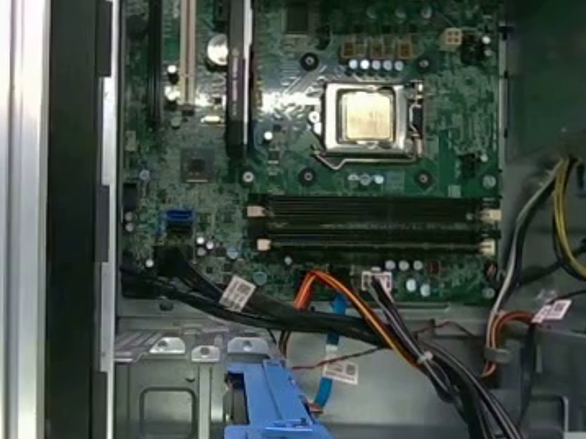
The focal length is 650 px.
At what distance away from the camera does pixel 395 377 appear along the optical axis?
1.455 ft

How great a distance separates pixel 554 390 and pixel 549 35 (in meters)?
0.207

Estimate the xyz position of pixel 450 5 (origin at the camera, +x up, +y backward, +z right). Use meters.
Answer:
(0.140, -0.450, 0.103)

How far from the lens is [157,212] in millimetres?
417

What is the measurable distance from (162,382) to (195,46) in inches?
8.73

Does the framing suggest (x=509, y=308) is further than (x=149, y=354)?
Yes

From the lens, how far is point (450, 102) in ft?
1.462

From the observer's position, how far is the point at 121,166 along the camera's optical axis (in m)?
0.412

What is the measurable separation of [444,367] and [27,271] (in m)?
0.274

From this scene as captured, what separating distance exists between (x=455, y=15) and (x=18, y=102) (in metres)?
0.298

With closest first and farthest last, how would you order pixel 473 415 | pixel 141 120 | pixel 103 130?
pixel 103 130 < pixel 473 415 < pixel 141 120

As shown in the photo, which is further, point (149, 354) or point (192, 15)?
point (192, 15)

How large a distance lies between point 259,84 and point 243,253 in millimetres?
111

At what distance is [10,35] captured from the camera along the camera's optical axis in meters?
0.436

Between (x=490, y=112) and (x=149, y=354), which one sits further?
(x=490, y=112)

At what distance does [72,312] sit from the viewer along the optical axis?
0.253 meters

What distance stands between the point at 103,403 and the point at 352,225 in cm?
21.5

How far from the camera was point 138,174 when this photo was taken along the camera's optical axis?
418 millimetres

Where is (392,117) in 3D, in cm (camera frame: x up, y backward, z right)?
(6.6, -43.6, 6.3)

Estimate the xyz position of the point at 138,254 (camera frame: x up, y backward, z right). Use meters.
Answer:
(-0.023, -0.411, -0.100)

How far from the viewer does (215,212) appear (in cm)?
42.1

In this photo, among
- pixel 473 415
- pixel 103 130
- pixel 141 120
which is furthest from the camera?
pixel 141 120

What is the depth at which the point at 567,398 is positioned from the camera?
344mm
